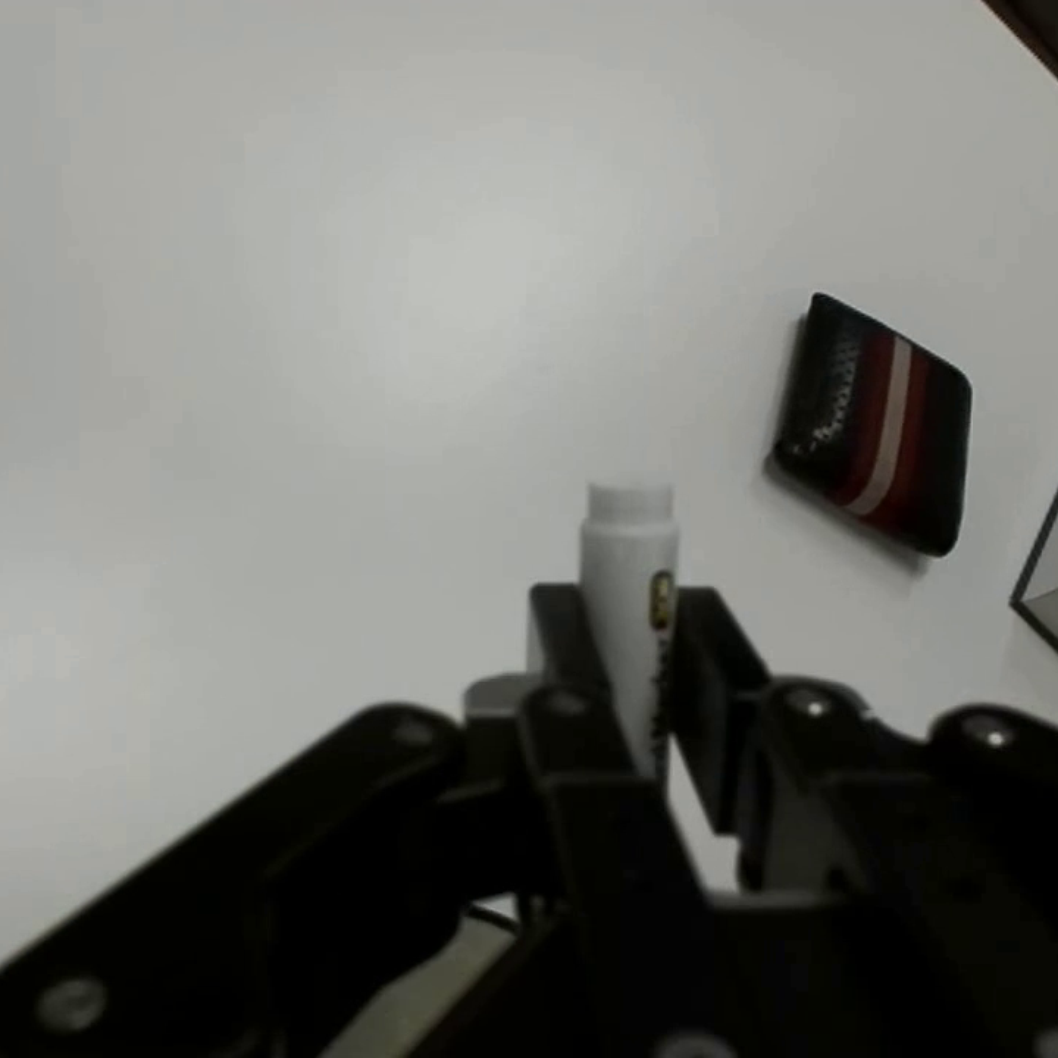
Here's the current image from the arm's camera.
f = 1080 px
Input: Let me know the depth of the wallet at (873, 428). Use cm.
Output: 47.0
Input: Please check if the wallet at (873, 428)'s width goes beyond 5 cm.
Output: Yes
